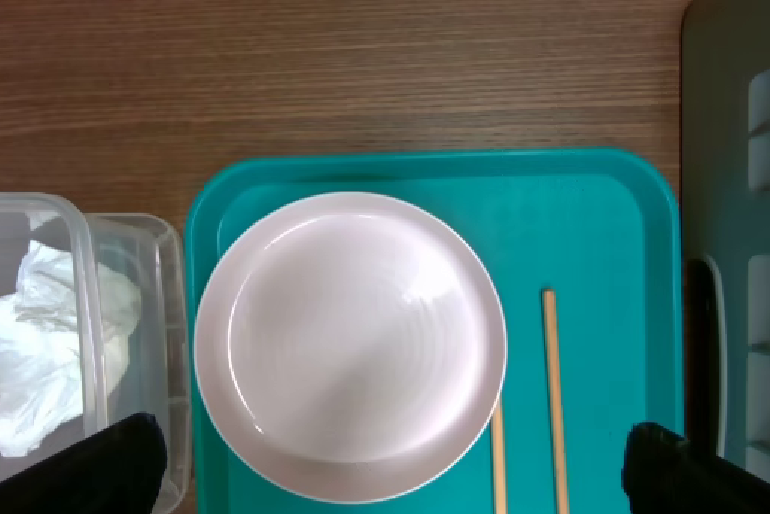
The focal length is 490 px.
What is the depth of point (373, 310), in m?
0.305
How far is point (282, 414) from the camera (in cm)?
30.5
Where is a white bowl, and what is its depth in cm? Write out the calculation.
Position in the image: (350, 343)
Opposite edges: (194, 347), (505, 347)
Size in the image = 505 - 194 = 311 px
Actual size ≈ 18.6 cm
Depth = focal length × actual size / size in the image = 490 × 18.6 / 311 = 29.3 cm
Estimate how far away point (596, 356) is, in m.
0.311
